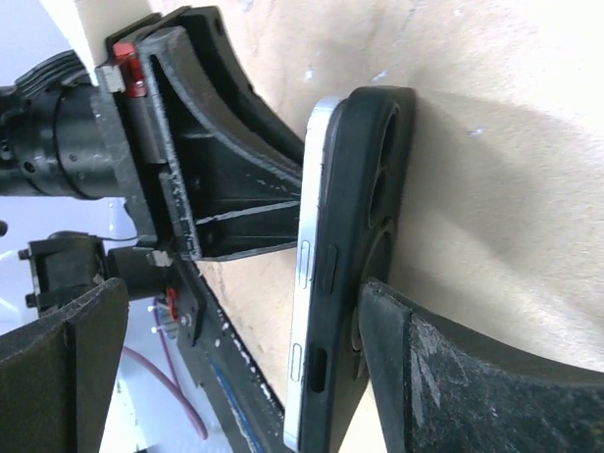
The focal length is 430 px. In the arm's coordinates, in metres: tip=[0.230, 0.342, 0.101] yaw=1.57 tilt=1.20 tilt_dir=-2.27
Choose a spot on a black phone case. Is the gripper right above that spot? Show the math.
Black phone case: at (370, 127)
Going straight down, the gripper lands at: (396, 257)
Error right in the image ≈ 0.022 m, after correcting for the viewing angle (in raw pixels, the point is left of the landing spot)
Error up in the image ≈ 0.053 m
Image right, in the arm's axes = (cos(yaw), sin(yaw)) = (cos(1.57), sin(1.57)) = (0.001, 1.000)
Image up, in the arm's axes = (-sin(yaw), cos(yaw)) = (-1.000, 0.001)
Move = error right * image right + error up * image up = 0.022 * (0.001, 1.000) + 0.053 * (-1.000, 0.001) = (-0.053, 0.022) m
Target = tip + move = (0.230, 0.342) + (-0.053, 0.022) = (0.177, 0.364) m
Length of the move = sqrt((-0.053)^2 + 0.022^2) = 0.057 m
Lined up (within 0.02 m)? 0.057 >= 0.02, so no
